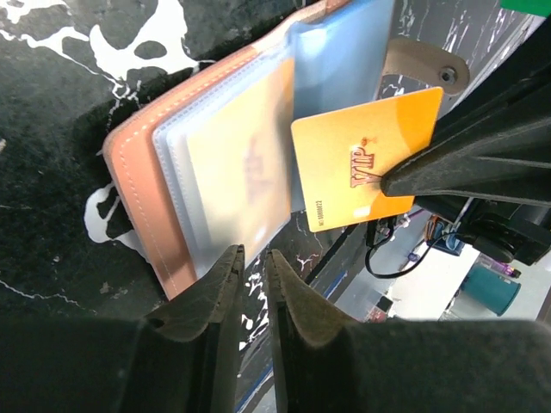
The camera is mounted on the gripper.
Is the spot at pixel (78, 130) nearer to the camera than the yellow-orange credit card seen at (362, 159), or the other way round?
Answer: Comparing how far the yellow-orange credit card seen at (362, 159) and the spot at pixel (78, 130) are from the camera, the nearer is the spot at pixel (78, 130).
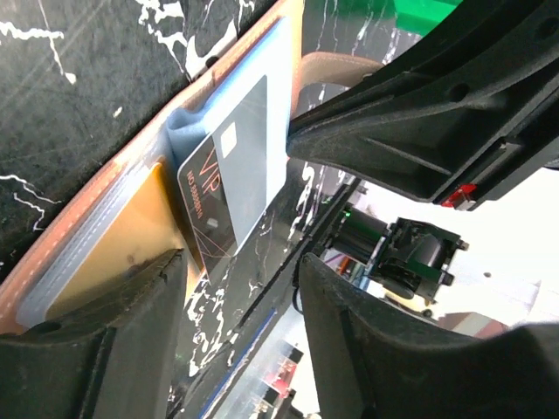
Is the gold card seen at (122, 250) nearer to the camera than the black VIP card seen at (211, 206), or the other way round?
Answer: Comparing how far the black VIP card seen at (211, 206) and the gold card seen at (122, 250) are from the camera, the nearer is the gold card.
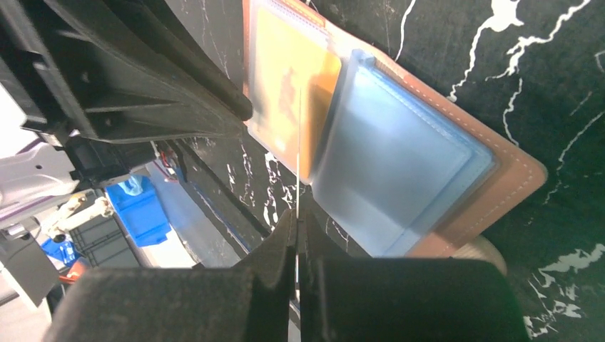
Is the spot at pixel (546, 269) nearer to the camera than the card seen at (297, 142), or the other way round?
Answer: Comparing how far the card seen at (297, 142) and the spot at pixel (546, 269) are from the camera, the nearer is the spot at pixel (546, 269).
